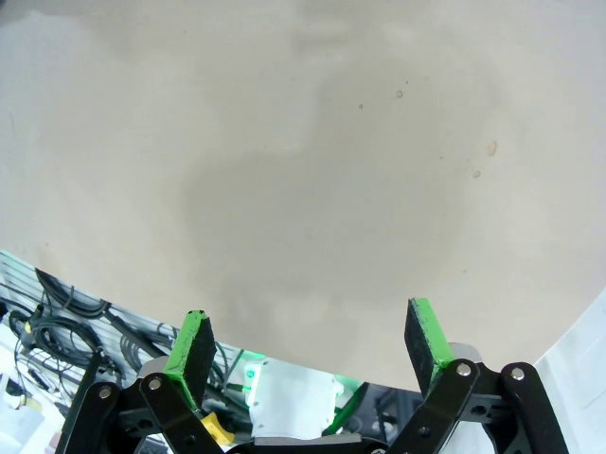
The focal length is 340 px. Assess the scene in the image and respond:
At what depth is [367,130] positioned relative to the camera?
0.710ft

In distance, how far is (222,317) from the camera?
0.331 m

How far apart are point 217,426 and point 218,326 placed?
480 millimetres

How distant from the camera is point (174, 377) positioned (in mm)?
93

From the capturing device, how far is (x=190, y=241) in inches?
11.13

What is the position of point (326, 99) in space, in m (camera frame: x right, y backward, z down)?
(0.015, -0.208, -0.088)

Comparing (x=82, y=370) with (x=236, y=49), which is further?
(x=82, y=370)

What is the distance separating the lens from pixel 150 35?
0.625 ft

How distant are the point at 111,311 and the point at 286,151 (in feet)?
1.714

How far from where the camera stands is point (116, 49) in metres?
0.196

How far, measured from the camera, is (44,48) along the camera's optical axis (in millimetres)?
193

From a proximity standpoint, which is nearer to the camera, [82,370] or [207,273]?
[207,273]

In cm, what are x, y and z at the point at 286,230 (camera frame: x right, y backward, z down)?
(-1.2, -26.6, -0.5)

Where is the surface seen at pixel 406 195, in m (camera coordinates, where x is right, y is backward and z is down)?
(0.075, -0.238, -0.030)

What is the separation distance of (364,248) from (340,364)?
156 millimetres

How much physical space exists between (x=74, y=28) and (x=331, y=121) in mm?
215

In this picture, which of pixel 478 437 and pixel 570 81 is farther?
pixel 478 437

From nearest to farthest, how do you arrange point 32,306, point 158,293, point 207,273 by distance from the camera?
point 207,273
point 158,293
point 32,306

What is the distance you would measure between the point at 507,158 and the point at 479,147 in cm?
2.6

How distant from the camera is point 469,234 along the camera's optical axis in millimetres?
249

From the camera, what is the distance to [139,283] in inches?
12.59

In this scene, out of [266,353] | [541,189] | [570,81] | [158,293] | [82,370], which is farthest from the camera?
[82,370]

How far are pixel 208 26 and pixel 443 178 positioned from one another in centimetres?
19.1
